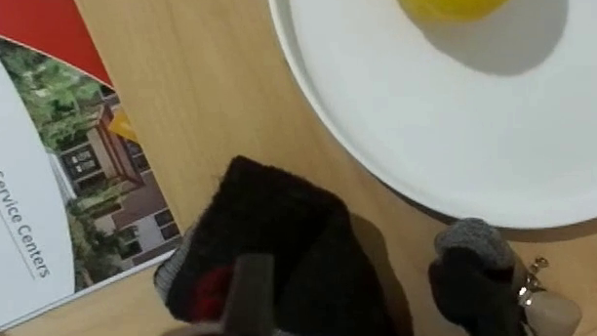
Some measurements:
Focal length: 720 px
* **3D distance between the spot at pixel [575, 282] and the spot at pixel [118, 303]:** 240mm.
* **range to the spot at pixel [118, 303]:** 367mm.
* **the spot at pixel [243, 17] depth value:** 331mm.
